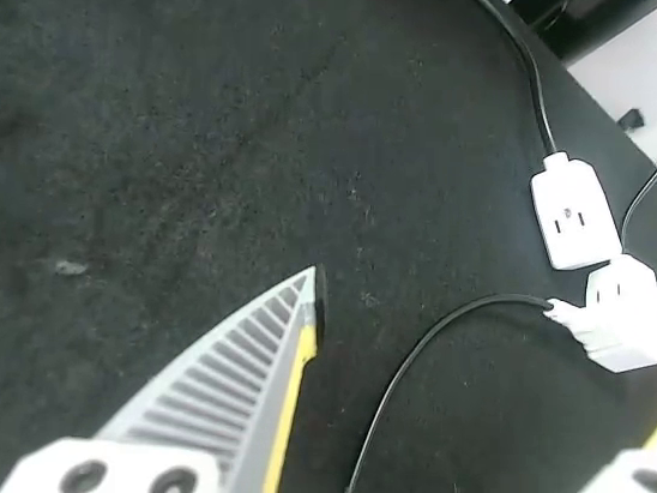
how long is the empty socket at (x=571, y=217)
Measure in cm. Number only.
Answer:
5.9
